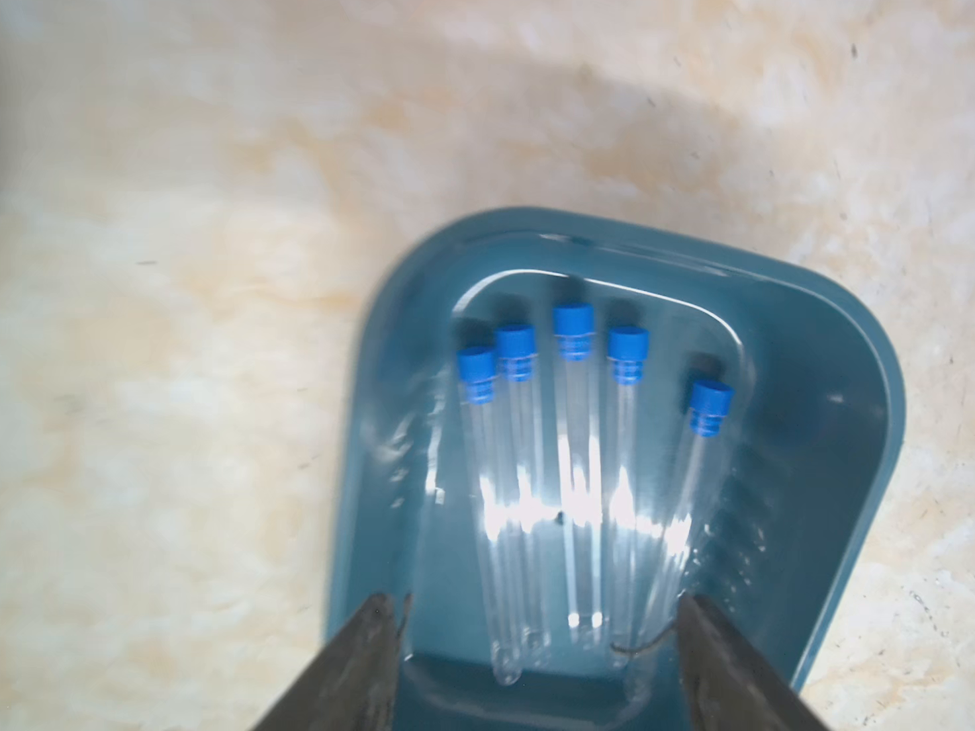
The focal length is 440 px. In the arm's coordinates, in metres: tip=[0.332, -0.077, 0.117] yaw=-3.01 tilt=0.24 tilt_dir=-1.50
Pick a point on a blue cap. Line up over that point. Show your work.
Blue cap: at (709, 395)
Where the gripper would land: (520, 428)
Error right in the image: about 0.077 m
Error up in the image: about 0.016 m
Image right, in the arm's axes = (cos(yaw), sin(yaw)) = (cos(-3.01), sin(-3.01)) = (-0.991, -0.131)
Image up, in the arm's axes = (-sin(yaw), cos(yaw)) = (0.131, -0.991)
Move = error right * image right + error up * image up = 0.077 * (-0.991, -0.131) + 0.016 * (0.131, -0.991) = (-0.074, -0.026) m
New position = tip + move = (0.332, -0.077) + (-0.074, -0.026) = (0.258, -0.103) m
Length of the move = sqrt((-0.074)^2 + (-0.026)^2) = 0.078 m
Lined up to begin with (within 0.02 m)? 0.078 >= 0.02, so no
